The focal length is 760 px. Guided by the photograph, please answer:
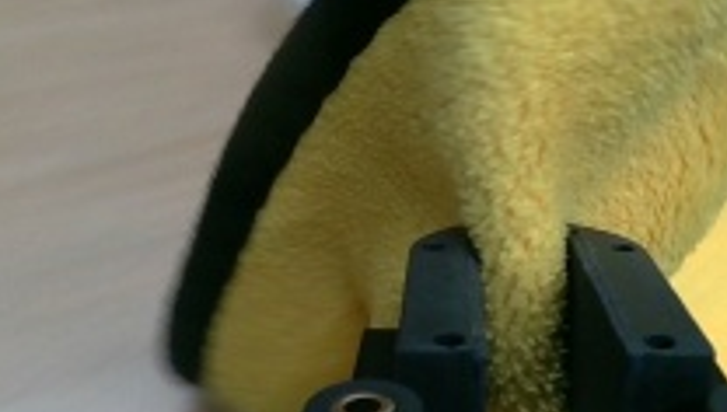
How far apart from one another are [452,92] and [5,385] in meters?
0.133

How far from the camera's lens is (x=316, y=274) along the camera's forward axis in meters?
0.131

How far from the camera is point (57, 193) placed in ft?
0.712

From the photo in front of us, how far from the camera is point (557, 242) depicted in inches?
3.81

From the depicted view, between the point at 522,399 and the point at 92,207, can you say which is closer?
the point at 522,399

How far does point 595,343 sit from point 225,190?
72mm

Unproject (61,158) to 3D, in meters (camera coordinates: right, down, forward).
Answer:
(-0.085, -0.013, 0.227)

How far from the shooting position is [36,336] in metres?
0.186

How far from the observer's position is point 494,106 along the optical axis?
0.313 ft

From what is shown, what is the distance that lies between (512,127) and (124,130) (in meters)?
0.170

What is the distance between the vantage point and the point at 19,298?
7.58 inches

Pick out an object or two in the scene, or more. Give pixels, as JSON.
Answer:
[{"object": "yellow cloth", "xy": [616, 92]}]

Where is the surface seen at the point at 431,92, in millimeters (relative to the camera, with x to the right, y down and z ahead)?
(9, -15, 99)

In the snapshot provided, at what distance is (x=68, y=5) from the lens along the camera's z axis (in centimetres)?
27.8

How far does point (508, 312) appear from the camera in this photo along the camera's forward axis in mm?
94

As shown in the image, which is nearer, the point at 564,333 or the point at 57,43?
the point at 564,333

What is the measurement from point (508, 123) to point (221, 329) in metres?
0.081
